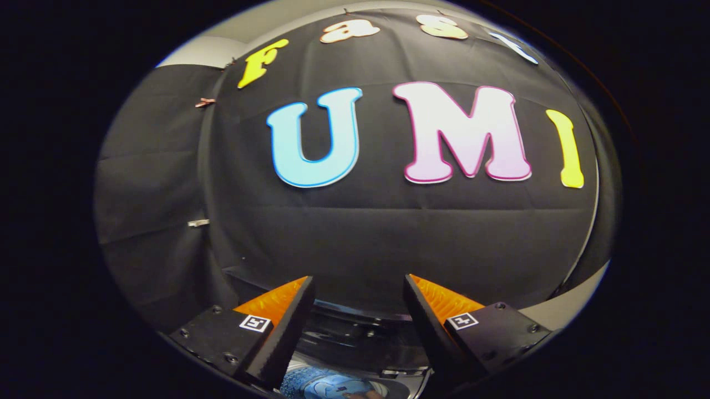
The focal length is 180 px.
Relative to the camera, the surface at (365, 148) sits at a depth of 45.1cm.
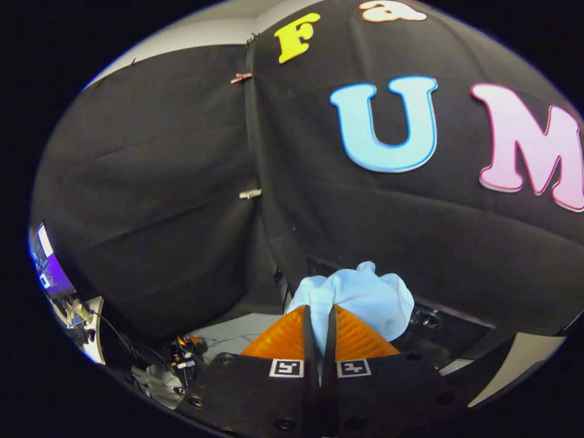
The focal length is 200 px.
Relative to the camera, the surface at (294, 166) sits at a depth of 83.0cm.
